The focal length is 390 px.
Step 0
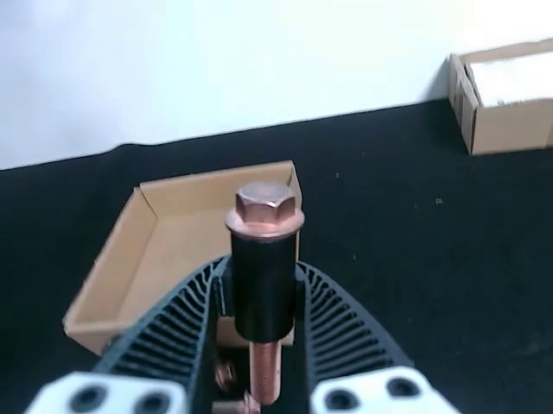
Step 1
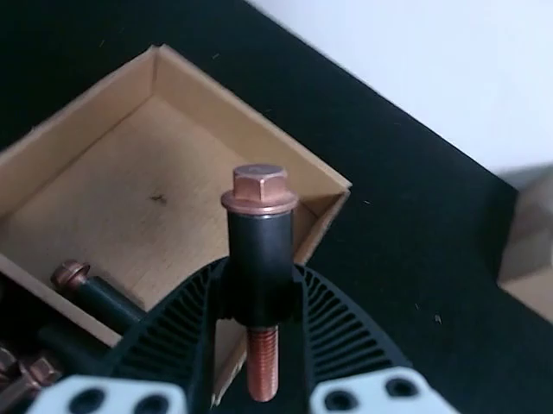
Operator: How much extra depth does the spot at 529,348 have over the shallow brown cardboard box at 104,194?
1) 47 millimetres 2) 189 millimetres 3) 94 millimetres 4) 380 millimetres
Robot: 1
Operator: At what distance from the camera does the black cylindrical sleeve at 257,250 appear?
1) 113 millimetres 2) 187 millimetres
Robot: 1
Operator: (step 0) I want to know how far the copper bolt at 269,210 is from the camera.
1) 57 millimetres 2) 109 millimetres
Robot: 2
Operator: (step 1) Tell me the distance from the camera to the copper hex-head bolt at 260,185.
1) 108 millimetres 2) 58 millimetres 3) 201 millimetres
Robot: 1
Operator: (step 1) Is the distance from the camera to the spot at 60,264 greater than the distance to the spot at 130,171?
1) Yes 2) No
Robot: 2
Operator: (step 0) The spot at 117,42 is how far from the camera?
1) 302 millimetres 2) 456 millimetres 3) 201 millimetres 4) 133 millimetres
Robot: 2
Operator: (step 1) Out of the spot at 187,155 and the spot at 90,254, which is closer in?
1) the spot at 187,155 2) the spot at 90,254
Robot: 2
